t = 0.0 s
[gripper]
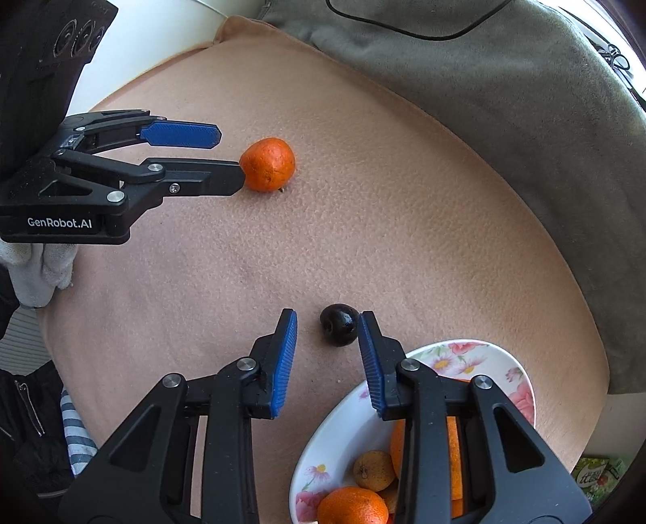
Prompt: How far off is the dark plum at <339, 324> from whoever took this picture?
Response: About 132 mm.

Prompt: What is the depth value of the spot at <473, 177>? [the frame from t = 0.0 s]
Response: About 198 mm.

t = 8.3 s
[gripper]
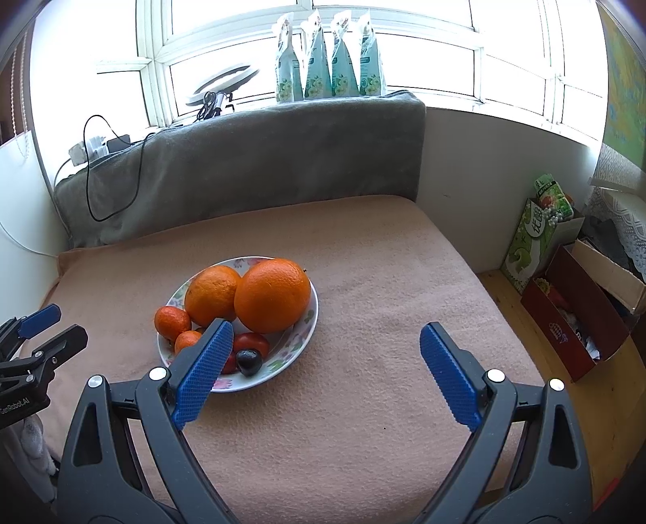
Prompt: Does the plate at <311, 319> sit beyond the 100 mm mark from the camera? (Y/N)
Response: Y

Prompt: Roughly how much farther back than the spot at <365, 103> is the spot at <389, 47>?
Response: Approximately 487 mm.

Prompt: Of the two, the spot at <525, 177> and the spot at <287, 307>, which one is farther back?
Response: That's the spot at <525, 177>.

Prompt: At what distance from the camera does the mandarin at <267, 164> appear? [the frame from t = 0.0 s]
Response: I'd say 151 mm.

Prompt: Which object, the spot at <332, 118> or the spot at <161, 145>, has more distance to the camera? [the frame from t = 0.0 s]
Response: The more distant is the spot at <332, 118>.

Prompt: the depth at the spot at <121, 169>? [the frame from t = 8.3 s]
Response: About 323 mm from the camera.

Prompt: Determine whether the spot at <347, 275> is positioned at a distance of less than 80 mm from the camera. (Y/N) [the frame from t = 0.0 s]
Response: N

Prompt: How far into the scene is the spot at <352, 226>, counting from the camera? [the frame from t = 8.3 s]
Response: Around 383 mm.

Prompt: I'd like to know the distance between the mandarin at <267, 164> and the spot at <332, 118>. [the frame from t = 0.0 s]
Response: 102 mm or so.

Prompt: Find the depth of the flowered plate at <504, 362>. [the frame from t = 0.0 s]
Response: Somewhere near 120 mm.

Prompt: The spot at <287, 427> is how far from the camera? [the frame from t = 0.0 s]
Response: That's 119 mm.

